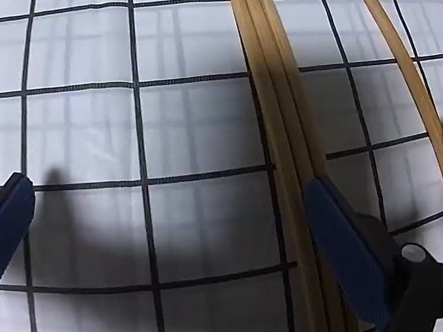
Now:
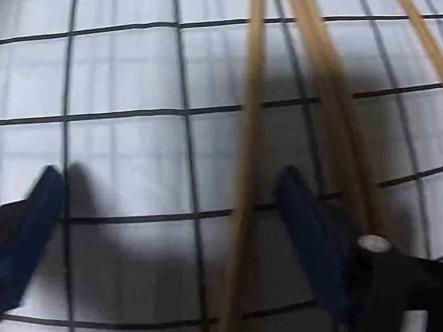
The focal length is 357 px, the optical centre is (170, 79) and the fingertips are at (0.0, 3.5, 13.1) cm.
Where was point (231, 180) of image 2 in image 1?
[178, 147]
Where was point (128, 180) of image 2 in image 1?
[79, 148]
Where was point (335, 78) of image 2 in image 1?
[282, 53]
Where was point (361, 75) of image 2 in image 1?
[310, 50]
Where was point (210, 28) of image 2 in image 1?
[161, 7]
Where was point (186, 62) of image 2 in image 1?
[137, 39]
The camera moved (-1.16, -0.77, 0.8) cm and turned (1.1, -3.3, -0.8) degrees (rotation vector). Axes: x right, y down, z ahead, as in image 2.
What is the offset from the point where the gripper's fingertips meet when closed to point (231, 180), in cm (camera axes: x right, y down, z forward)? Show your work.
In image 1: (178, 147)
Lens distortion: small
Without the rotation = (178, 147) rotated by (-1.1, 3.3, 0.8) degrees = (198, 155)
Shift in x = 198 − 231 = -33 px
Pixels from centre = 198 − 170 = 28 px
Depth = (focal length × move right − pixels from centre × move ahead) / shift = (357 × (-1.16) − 28 × 0.8) / (-33) = (-414.12 − 22.4) / (-33) = -436.52 / (-33) = 13.2 cm
Right of the camera ≈ 2.3 cm
Down from the camera ≈ 3.9 cm
Offset = (right, down, depth) − fingertips = (2.3, 3.9, 13.2) − (0.0, 3.5, 13.1) = (2.3, 0.4, 0.1) cm
Between the fingers? maybe
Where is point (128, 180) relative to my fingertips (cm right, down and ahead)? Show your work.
In image 1: (79, 148)
Lens distortion: small
Without the rotation = (79, 148) rotated by (-1.1, 3.3, 0.8) degrees = (99, 153)
Shift in x = 99 − 128 = -29 px
Pixels from centre = 99 − 170 = -71 px
Depth = (focal length × move right − pixels from centre × move ahead) / shift = (357 × (-1.16) − (-71) × 0.8) / (-29) = (-414.12 − (-56.8)) / (-29) = -357.32 / (-29) = 12.3 cm
Right of the camera = (x − centre x) × depth / focal length = (128 − 170) × 12.3 / 357 = -1.4 cm
Down from the camera = (y − centre y) × depth / focal length = (180 − 79) × 12.3 / 357 = 3.5 cm
Offset = (right, down, depth) − fingertips = (-1.4, 3.5, 12.3) − (0.0, 3.5, 13.1) = (-1.4, 0.0, -0.8) cm
Between the fingers? yes
